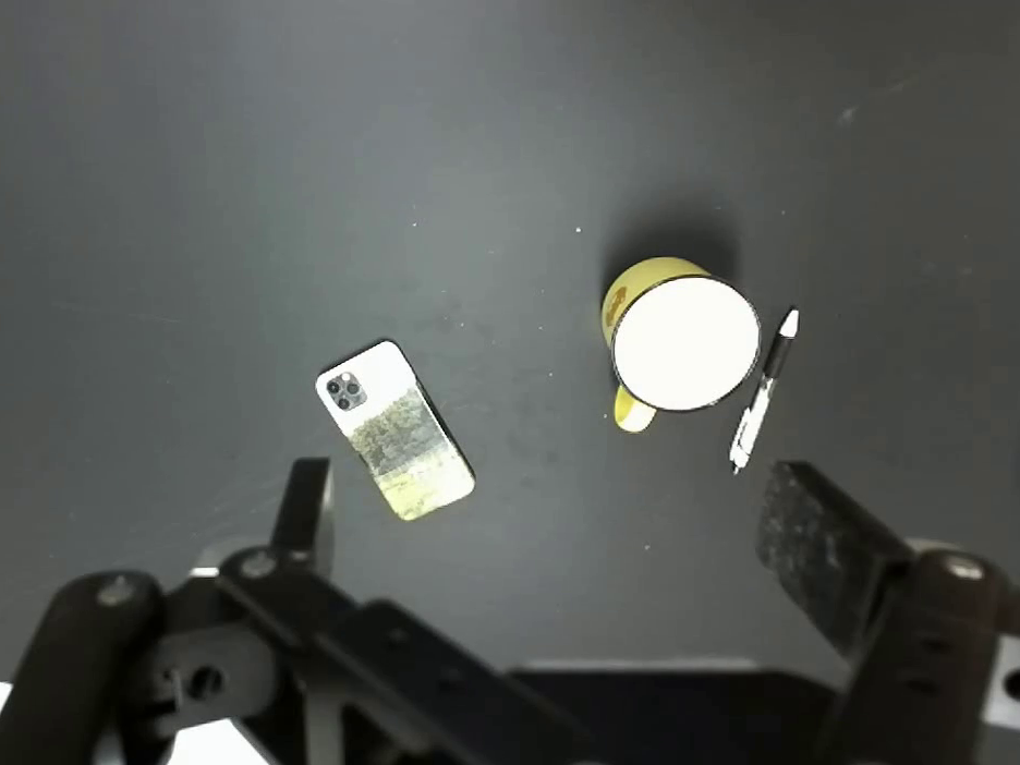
the phone width (real) = 74 millimeters
the phone z distance from camera = 657 millimeters
the phone maximum length = 150 millimeters
